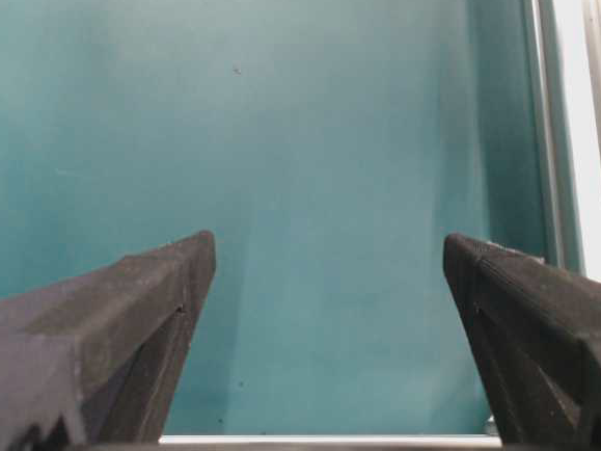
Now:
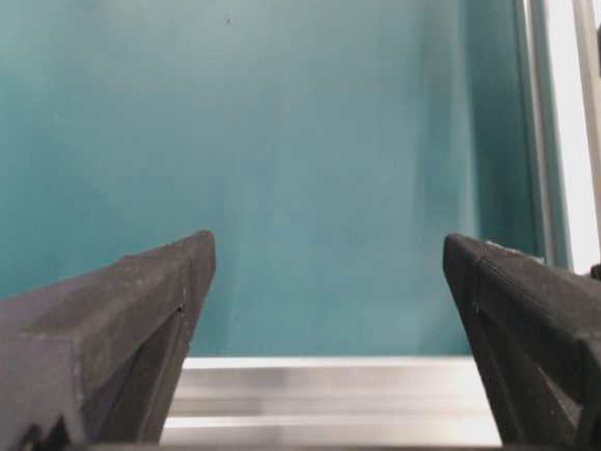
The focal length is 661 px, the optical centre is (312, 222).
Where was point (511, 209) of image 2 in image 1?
hidden
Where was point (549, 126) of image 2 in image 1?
[565, 184]
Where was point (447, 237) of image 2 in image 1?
on the gripper
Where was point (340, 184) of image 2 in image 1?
[350, 241]
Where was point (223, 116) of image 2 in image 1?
[230, 169]
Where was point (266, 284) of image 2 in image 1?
[272, 345]
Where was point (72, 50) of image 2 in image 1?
[76, 99]
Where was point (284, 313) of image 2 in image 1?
[291, 376]
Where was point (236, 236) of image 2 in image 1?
[241, 294]
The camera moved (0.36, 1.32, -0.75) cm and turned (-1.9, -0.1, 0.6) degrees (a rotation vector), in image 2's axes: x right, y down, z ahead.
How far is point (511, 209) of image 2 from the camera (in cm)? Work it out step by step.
Match in image 1: hidden, so can't triangulate
Estimated depth: about 25.6 cm
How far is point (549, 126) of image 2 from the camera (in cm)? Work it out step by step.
Match in image 1: (565, 184)
Lens distortion: small
Corrected for the turn = (565, 184) rotated by (1.9, 0.1, -0.6) degrees = (566, 159)
Parallax in y = 159 - 126 = 33 px
Pixels from centre = 159 - 222 = -63 px
Depth = (focal length * move down - pixels from centre * move ahead) / parallax = (661 * 1.32 - (-63) * (-0.75)) / 33 = (872.52 - 47.25) / 33 = 825.27 / 33 = 25.0 cm
